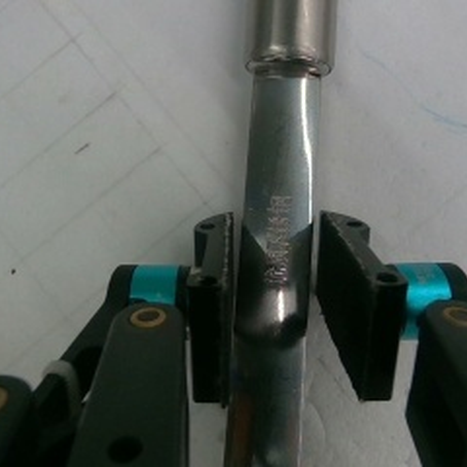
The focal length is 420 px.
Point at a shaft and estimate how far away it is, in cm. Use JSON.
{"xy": [292, 24], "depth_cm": 9.9}
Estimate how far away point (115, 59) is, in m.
0.11
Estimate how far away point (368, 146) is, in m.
0.11
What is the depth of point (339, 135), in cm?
11.1
